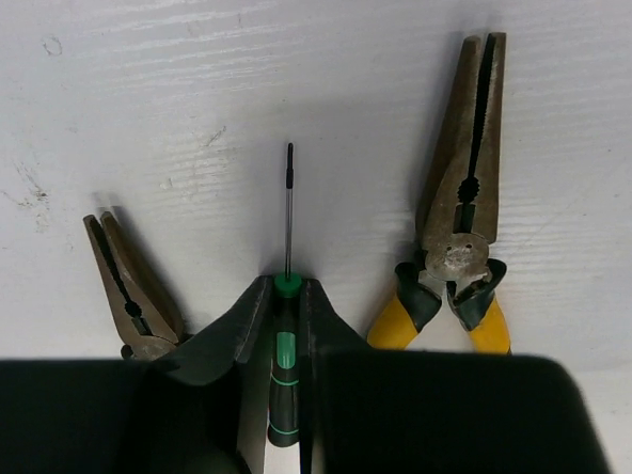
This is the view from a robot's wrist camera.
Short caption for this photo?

Gripper among hand tools

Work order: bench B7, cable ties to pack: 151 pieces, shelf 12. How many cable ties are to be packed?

151 pieces of cable ties are to be packed.

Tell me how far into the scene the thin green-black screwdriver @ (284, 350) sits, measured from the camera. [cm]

14.6 centimetres or so.

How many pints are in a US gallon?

Eight pints

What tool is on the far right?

Pliers

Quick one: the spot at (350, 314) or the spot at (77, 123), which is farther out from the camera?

I'd go with the spot at (350, 314).

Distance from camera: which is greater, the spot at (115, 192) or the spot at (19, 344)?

I'd go with the spot at (19, 344).

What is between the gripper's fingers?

A thin screwdriver is between the gripper's fingers.

